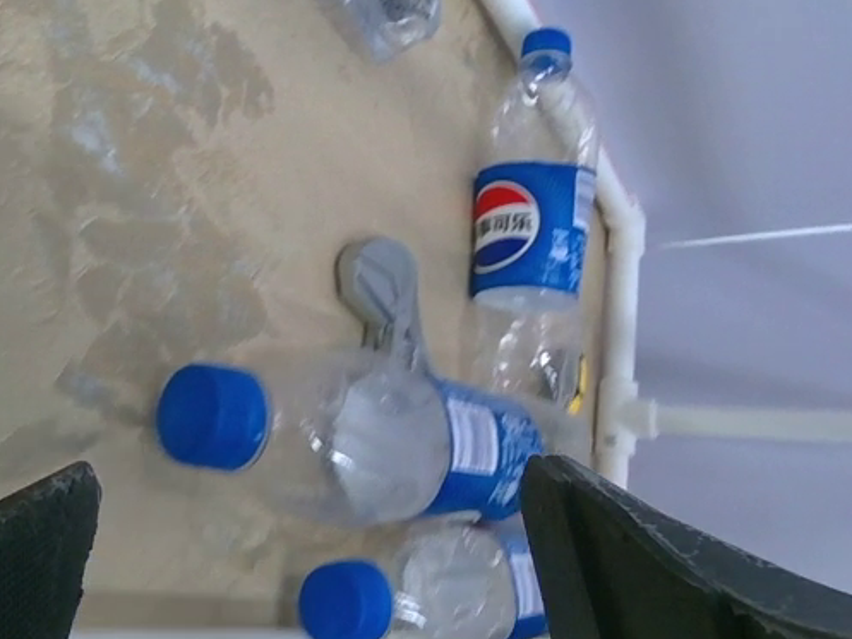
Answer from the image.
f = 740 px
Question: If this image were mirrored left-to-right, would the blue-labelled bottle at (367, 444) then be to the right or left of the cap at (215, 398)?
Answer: left

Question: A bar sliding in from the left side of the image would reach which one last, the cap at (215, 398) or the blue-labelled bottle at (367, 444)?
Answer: the blue-labelled bottle

